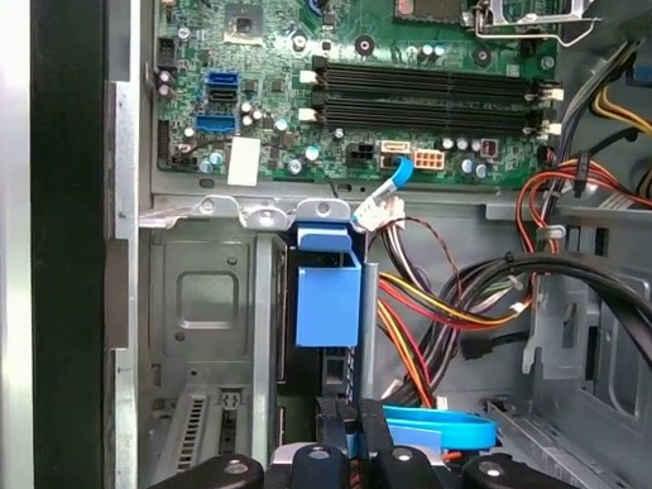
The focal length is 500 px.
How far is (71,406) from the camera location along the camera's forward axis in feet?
0.454

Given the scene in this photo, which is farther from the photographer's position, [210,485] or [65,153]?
[65,153]

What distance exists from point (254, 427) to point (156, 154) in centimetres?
18.3

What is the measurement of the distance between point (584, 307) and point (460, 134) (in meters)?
0.124

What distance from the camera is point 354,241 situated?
0.541 feet

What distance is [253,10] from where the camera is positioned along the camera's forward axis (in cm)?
28.2

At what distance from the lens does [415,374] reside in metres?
0.255

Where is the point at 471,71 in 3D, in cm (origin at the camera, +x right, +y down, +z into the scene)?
(9.0, -10.7, 30.6)

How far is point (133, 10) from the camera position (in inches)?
5.33

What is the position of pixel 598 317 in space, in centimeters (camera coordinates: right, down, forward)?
(18.4, 4.9, 34.1)

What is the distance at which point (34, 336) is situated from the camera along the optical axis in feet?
0.442

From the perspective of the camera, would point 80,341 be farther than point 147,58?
No

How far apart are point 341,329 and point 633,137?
0.933 ft

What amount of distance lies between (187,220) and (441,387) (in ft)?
0.660

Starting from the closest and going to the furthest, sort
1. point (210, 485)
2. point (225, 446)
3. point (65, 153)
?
point (210, 485)
point (65, 153)
point (225, 446)

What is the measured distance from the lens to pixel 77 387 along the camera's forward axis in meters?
0.138

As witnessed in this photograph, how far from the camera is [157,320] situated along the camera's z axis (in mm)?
306

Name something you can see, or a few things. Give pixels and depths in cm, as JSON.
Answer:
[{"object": "blue ribbon", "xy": [436, 430], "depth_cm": 17.7}, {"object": "disk", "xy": [317, 356], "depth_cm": 16.9}]
